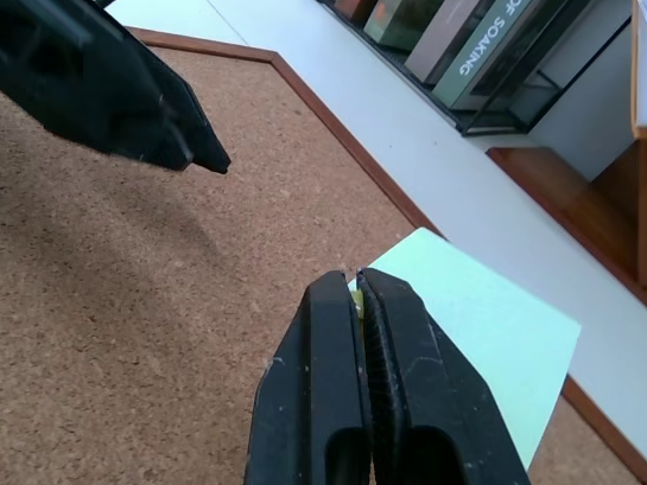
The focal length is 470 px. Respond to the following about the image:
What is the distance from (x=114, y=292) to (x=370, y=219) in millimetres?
157

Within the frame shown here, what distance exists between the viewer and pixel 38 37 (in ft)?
0.358

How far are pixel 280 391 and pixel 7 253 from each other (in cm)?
13.6

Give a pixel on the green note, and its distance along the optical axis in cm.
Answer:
(482, 329), 10.7 cm

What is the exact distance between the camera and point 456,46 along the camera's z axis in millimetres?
510

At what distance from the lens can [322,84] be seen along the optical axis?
16.09 inches

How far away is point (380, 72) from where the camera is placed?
1.673 feet

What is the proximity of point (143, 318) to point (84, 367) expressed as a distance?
1.03 inches

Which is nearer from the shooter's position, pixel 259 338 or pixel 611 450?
pixel 259 338

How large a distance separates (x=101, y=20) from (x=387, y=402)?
0.116 m

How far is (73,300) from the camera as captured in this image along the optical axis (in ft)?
0.500

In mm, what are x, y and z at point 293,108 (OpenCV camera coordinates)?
(-21, -96, 331)

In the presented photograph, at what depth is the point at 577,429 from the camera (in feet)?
0.765

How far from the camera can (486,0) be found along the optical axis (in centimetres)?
48.1

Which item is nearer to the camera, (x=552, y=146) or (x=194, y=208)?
(x=194, y=208)

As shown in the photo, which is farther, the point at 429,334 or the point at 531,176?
the point at 531,176

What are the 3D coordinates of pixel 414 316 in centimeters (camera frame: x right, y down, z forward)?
(1.5, 1.2, 7.7)

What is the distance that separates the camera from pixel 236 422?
5.95 inches
